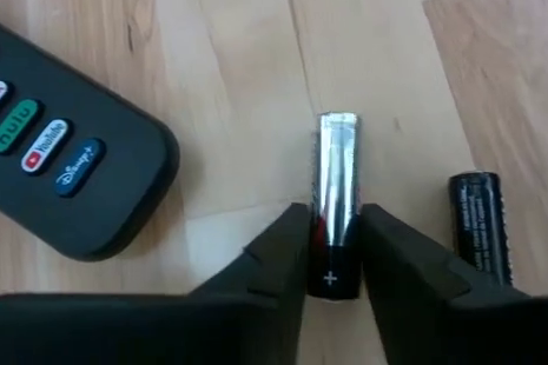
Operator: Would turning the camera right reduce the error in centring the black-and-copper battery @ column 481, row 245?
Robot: yes
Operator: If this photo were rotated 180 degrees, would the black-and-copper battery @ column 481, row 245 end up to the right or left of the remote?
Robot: left
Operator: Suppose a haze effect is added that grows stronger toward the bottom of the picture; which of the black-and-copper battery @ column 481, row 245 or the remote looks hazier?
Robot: the black-and-copper battery
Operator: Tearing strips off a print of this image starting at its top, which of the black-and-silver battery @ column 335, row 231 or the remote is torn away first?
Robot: the remote
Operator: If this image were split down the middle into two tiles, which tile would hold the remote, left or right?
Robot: left
